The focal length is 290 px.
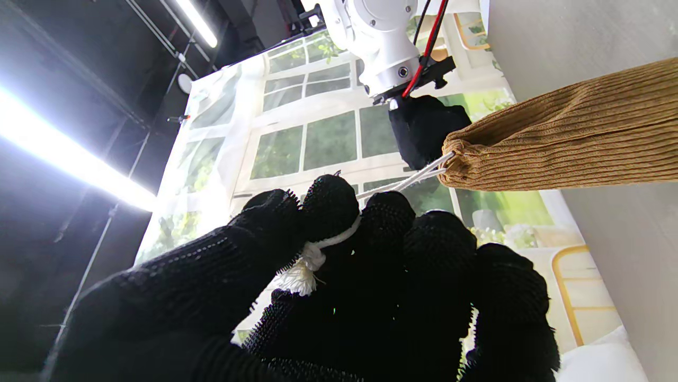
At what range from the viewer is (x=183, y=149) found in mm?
1024

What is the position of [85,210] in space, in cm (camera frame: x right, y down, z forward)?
(-180.2, 5.7, 210.3)

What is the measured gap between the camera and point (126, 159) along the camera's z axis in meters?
2.41

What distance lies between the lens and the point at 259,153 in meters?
0.90

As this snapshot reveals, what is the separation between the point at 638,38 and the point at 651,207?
8.00 inches

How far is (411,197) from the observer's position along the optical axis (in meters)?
0.69

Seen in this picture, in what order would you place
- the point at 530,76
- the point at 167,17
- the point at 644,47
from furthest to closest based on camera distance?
the point at 167,17 > the point at 530,76 > the point at 644,47

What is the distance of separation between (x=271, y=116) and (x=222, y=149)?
197 millimetres

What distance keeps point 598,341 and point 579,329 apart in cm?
2.9

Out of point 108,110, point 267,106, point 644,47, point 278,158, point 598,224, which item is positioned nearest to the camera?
point 644,47

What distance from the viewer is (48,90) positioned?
6.604 feet

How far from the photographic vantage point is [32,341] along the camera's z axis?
1.81 m

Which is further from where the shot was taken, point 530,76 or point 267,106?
point 267,106

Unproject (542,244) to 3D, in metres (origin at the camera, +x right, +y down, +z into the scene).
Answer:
(0.420, 0.083, 0.570)

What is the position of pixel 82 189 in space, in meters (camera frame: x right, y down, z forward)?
(-1.811, -0.102, 2.095)

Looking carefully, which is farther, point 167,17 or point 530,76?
point 167,17

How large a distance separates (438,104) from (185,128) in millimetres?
995

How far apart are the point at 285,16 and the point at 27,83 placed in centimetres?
276.9

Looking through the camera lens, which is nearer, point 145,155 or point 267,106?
point 267,106

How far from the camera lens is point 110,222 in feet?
7.19

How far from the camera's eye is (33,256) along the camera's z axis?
1863 millimetres

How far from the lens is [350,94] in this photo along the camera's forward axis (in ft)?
3.00

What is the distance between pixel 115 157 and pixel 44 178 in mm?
497
